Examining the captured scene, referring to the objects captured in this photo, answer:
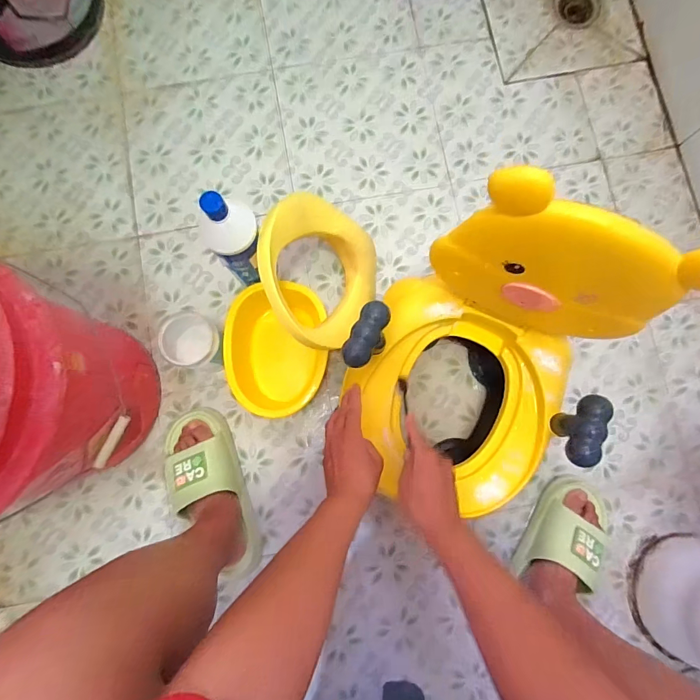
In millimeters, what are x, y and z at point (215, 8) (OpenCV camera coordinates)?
(-278, -704, 805)

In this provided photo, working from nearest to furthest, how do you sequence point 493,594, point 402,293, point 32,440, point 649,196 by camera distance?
point 493,594 → point 32,440 → point 402,293 → point 649,196

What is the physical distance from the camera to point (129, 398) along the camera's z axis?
57.1 centimetres

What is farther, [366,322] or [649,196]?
[649,196]

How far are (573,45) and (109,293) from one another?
41.86 inches

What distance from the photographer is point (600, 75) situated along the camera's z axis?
813 millimetres

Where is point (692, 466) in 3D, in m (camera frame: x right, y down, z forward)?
(0.616, 0.210, 0.703)

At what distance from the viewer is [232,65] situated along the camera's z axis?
2.553 feet

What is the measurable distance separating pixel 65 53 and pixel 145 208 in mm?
360

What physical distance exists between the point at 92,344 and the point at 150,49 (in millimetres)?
677

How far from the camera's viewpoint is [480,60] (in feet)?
2.613

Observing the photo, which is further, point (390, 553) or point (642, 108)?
point (642, 108)

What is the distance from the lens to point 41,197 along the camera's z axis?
73.8cm

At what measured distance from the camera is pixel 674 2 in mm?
741

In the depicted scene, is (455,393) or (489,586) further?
(455,393)

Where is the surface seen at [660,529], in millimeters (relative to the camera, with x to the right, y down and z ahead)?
(540, 312, 679)

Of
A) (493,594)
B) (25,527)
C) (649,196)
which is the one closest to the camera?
(493,594)

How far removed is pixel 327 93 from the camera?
0.776m

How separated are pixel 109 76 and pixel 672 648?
4.707 ft

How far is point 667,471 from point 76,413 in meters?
0.933

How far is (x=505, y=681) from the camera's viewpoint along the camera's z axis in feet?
0.991

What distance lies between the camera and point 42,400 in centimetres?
40.1

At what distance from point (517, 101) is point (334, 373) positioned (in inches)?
26.16
